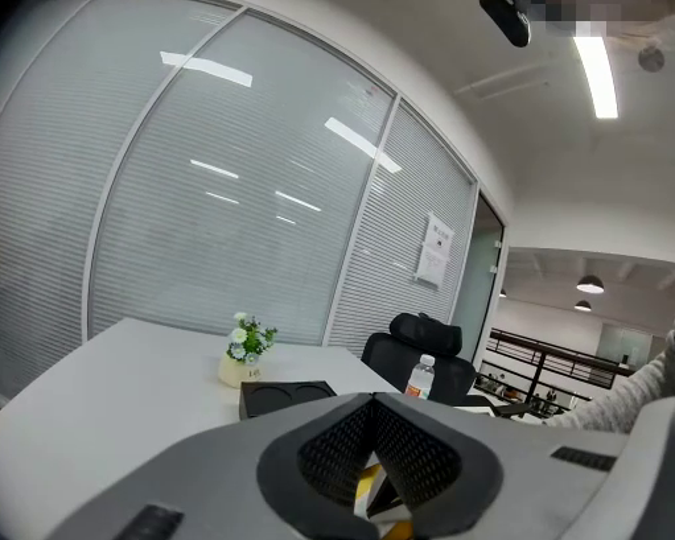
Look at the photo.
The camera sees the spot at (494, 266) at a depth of 201 cm.
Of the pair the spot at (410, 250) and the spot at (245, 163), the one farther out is the spot at (410, 250).
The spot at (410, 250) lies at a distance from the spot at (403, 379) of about 82 cm.
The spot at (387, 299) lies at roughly 121 cm from the camera.
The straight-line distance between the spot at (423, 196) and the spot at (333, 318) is 105 cm.
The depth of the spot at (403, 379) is 80 cm.
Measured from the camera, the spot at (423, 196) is 130 cm away.
